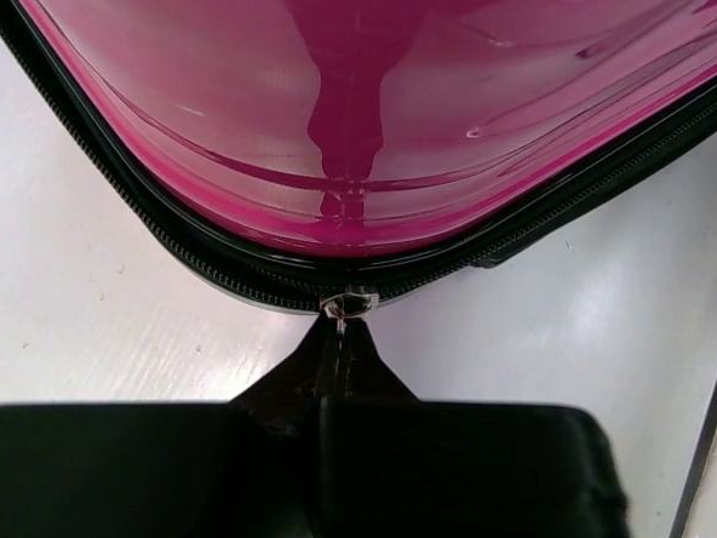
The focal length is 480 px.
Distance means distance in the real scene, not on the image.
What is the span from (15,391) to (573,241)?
293 millimetres

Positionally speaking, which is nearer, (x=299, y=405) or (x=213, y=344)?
(x=299, y=405)

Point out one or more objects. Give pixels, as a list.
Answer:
- black zip (205, 258)

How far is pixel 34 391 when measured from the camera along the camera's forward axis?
0.22 metres

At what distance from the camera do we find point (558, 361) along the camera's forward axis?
252mm

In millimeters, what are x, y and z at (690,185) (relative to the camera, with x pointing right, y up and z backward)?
(201, 50, -284)

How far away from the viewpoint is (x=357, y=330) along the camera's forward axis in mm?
131

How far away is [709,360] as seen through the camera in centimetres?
26.3

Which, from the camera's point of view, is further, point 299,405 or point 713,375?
point 713,375

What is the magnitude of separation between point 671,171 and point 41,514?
1.108 ft

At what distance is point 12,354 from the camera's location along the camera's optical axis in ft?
0.72

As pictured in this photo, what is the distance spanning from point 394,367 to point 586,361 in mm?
106

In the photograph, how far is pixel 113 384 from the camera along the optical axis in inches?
8.77

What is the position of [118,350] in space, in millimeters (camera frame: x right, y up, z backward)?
(-115, -39, -226)

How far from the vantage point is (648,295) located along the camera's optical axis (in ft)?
0.87

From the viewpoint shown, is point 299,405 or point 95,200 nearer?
point 299,405

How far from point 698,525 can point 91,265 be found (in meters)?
0.34

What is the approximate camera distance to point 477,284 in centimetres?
25.5
